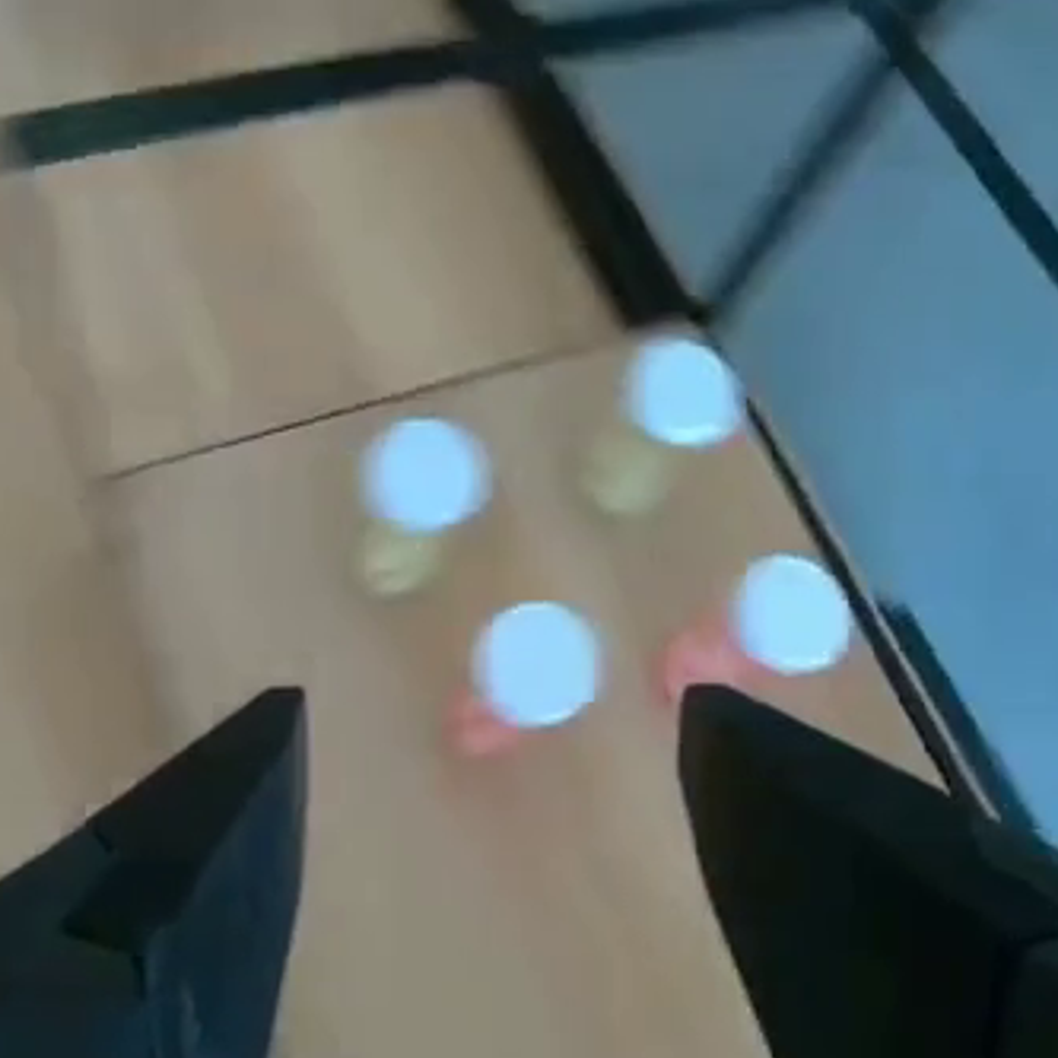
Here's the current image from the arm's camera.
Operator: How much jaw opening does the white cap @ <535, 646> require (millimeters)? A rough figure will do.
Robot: 26mm
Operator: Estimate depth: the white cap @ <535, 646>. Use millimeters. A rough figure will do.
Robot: 218mm
